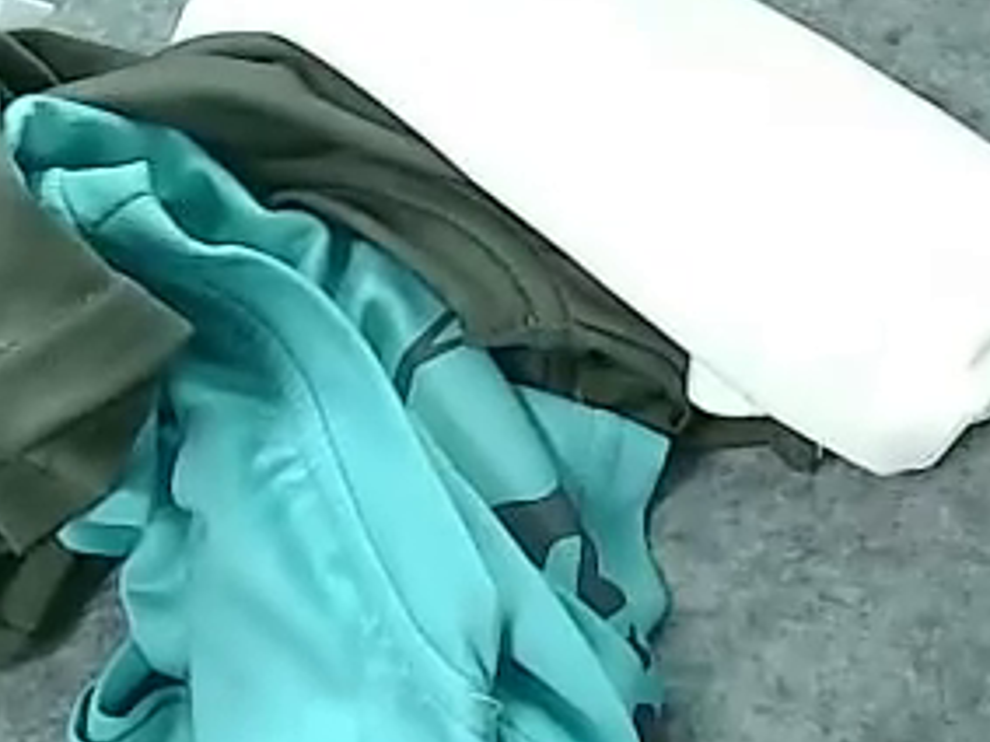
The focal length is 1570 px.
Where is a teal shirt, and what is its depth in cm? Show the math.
Pixel: (393, 586)
Opposite edges: (84, 515), (662, 453)
Size in pixels = √((662 − 84)² + (515 − 453)²) = 581 px
Real size ≈ 12.4 cm
Distance from the camera = focal length × real size / size in pixels = 1570 × 12.4 / 581 = 33.5 cm
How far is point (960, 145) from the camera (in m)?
0.336
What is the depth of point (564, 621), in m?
0.310
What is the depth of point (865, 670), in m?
0.349
